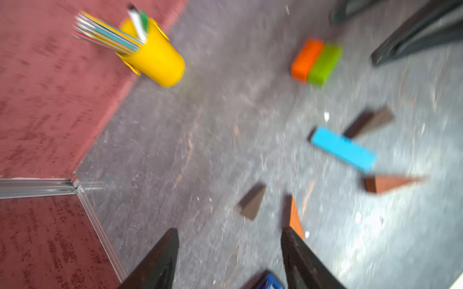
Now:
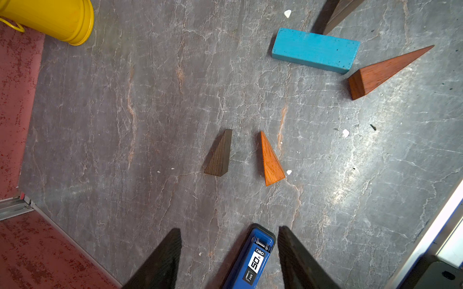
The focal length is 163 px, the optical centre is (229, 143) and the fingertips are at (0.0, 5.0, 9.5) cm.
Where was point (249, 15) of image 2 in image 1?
[297, 108]
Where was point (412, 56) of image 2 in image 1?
[415, 176]
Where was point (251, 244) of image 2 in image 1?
[266, 287]
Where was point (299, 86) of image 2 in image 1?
[327, 170]
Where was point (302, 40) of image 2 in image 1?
[334, 139]
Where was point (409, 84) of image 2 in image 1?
[413, 196]
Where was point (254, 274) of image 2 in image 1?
out of view
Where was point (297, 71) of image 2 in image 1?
[327, 159]
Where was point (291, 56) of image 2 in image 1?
[325, 146]
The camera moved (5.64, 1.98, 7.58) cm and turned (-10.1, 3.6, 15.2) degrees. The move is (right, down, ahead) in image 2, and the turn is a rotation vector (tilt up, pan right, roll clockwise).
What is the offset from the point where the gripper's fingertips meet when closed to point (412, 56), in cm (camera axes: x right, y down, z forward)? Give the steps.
In image 1: (415, 176)
Lens distortion: small, but non-square pixels can throw off triangulation
Depth ≈ 15.2 cm
Right of the camera ≈ 17.1 cm
Down from the camera ≈ -7.7 cm
Offset = (right, down, depth) - fingertips = (17.1, -7.7, 15.2) - (0.0, 5.0, 9.5) = (17.1, -12.7, 5.7) cm
Would the fingertips close on that exact spot? no
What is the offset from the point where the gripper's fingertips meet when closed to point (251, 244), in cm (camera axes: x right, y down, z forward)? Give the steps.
In image 1: (266, 287)
Lens distortion: small, but non-square pixels can throw off triangulation
Depth ≈ 20.6 cm
Right of the camera ≈ 2.8 cm
Down from the camera ≈ 12.0 cm
Offset = (right, down, depth) - fingertips = (2.8, 12.0, 20.6) - (0.0, 5.0, 9.5) = (2.8, 7.0, 11.1) cm
Would the fingertips close on that exact spot? no
